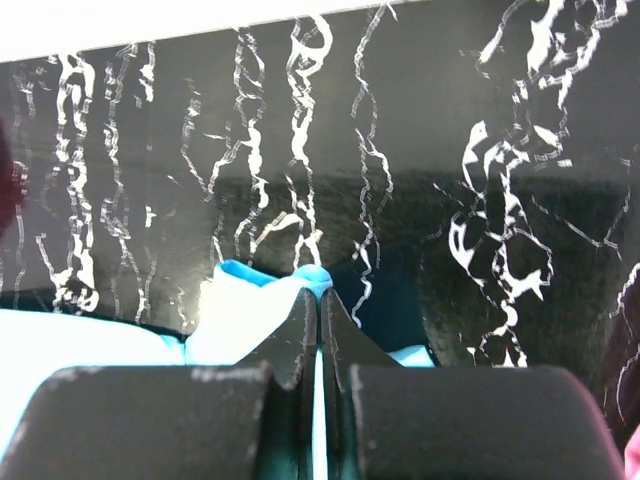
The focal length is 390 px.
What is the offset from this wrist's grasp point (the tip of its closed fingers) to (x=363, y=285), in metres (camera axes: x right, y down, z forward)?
(0.026, 0.006, 0.088)

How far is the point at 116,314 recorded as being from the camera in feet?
1.04

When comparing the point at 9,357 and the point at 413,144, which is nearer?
the point at 413,144

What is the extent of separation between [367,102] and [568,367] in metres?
0.18

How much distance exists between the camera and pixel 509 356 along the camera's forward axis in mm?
209

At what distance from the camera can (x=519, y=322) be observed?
206mm

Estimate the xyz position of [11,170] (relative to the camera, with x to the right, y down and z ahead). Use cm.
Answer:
(-28.9, -6.8, 35.7)

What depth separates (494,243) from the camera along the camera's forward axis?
20.9 centimetres

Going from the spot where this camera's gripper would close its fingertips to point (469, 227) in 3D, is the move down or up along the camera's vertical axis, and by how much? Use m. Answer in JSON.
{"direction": "up", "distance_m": 0.029}

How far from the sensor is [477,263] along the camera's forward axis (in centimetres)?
21.3

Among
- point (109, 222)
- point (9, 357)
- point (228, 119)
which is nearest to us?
point (228, 119)

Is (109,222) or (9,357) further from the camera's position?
(9,357)

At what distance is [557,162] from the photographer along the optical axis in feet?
0.64

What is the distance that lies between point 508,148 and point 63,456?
220mm

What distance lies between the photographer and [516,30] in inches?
7.86

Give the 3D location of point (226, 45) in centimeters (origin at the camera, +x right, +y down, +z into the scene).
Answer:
(-6.6, -13.5, 26.5)

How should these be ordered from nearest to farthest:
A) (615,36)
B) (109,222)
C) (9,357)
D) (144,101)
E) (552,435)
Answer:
(552,435) → (615,36) → (144,101) → (109,222) → (9,357)

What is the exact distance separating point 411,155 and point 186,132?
163 millimetres

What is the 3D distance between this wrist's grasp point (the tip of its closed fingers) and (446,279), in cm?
9.9

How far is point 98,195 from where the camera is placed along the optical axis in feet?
1.04

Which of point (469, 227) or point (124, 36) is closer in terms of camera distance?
point (469, 227)

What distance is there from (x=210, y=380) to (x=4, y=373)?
44.9 centimetres

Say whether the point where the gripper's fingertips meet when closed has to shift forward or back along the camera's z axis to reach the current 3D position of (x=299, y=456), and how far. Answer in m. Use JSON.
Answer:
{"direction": "back", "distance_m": 0.082}

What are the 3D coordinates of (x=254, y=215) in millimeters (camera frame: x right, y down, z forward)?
(-47, -19, 263)

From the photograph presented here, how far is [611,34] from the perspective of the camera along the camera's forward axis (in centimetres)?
18.5

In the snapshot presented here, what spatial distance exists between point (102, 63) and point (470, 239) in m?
0.31

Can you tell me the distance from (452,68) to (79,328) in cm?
34.6
